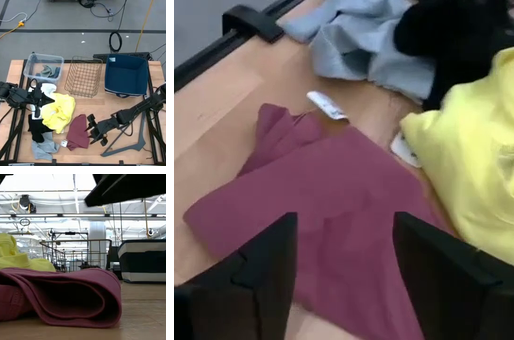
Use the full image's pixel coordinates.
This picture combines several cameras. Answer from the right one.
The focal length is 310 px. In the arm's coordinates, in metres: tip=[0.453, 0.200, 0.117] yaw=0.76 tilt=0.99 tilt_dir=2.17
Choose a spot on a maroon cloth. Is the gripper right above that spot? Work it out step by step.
Maroon cloth: at (323, 197)
Spot straight below the gripper: (290, 295)
Error right in the image ≈ 0.013 m
Error up in the image ≈ 0.055 m
Image right, in the arm's axes = (cos(yaw), sin(yaw)) = (cos(0.76), sin(0.76)) = (0.725, 0.689)
Image up, in the arm's axes = (-sin(yaw), cos(yaw)) = (-0.689, 0.725)
Move = error right × image right + error up × image up = 0.013 × (0.725, 0.689) + 0.055 × (-0.689, 0.725) = (-0.028, 0.049) m
Goal = tip + move = (0.453, 0.200) + (-0.028, 0.049) = (0.425, 0.249) m
Distance to move = √((-0.028)² + 0.049²) = 0.056 m
Lined up (within 0.02 m)? 0.056 ≥ 0.02, so no
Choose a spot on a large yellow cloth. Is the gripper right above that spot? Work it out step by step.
Large yellow cloth: at (511, 142)
Spot straight below the gripper: (290, 295)
Error right in the image ≈ 0.163 m
Error up in the image ≈ 0.112 m
Image right, in the arm's axes = (cos(yaw), sin(yaw)) = (cos(0.76), sin(0.76)) = (0.725, 0.689)
Image up, in the arm's axes = (-sin(yaw), cos(yaw)) = (-0.689, 0.725)
Move = error right × image right + error up × image up = 0.163 × (0.725, 0.689) + 0.112 × (-0.689, 0.725) = (0.041, 0.194) m
Goal = tip + move = (0.453, 0.200) + (0.041, 0.194) = (0.494, 0.394) m
Distance to move = √(0.041² + 0.194²) = 0.198 m
Lined up (within 0.02 m)? 0.198 ≥ 0.02, so no
